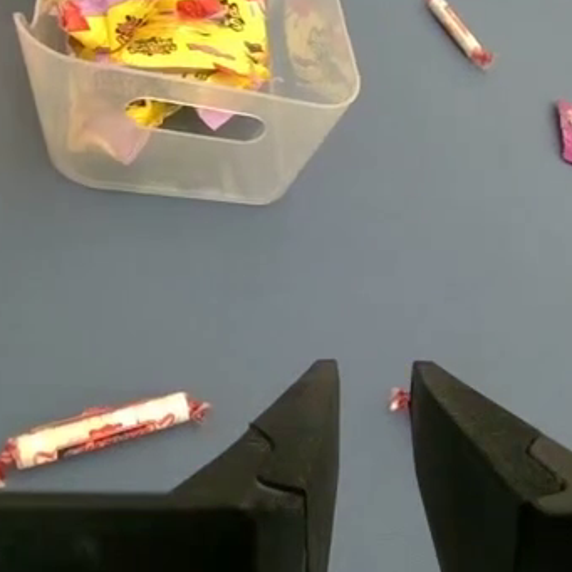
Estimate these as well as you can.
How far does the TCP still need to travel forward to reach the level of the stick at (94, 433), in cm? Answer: That'd be 7.6 cm.
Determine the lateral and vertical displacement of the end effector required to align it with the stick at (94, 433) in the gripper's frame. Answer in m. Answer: Move the gripper 0.099 m left and 0.069 m down.
